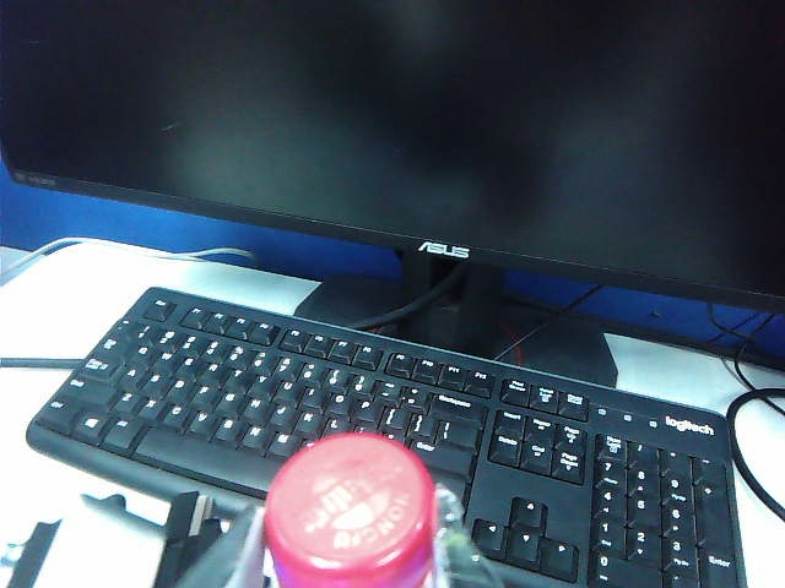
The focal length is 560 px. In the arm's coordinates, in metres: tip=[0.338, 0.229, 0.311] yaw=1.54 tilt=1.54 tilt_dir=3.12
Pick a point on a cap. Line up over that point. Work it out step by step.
Cap: pixel (352, 496)
Spot straight below the gripper: (347, 510)
Offset right in the picture ≈ 0.001 m
Offset up in the picture ≈ 0.003 m
Picture right, in the arm's axes = (cos(yaw), sin(yaw)) = (cos(1.54), sin(1.54)) = (0.031, 1.000)
Picture up, in the arm's axes = (-sin(yaw), cos(yaw)) = (-1.000, 0.031)
Move = offset right × picture right + offset up × picture up = 0.001 × (0.031, 1.000) + 0.003 × (-1.000, 0.031) = (-0.003, 0.001) m
Target = tip + move = (0.338, 0.229) + (-0.003, 0.001) = (0.335, 0.230) m
Distance to move = √((-0.003)² + 0.001²) = 0.003 m
Lined up before the move (within 0.02 m)? 0.003 < 0.02, so yes
